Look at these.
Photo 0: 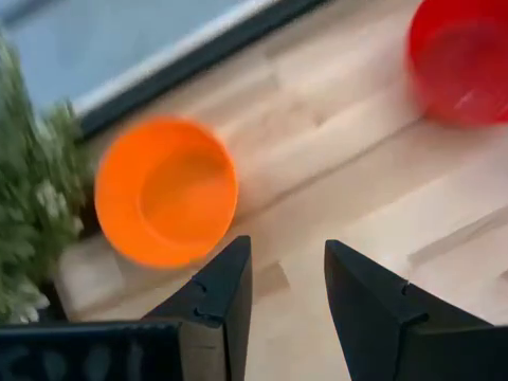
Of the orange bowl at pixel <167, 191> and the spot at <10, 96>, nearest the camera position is the spot at <10, 96>.
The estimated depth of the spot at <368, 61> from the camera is 335 mm.
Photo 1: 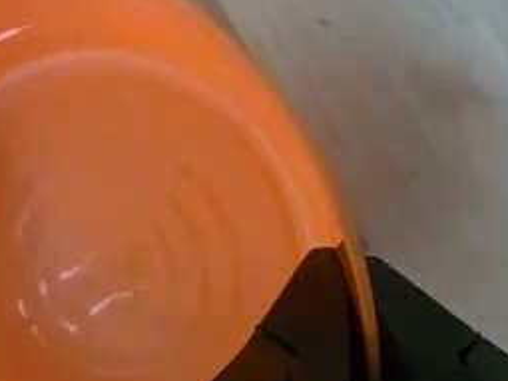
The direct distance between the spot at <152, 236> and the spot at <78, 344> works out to 28 mm.
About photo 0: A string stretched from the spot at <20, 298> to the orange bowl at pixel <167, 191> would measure 153 mm.
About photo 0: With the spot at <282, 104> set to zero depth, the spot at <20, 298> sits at -133 mm.
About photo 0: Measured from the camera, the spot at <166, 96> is 356 mm away.
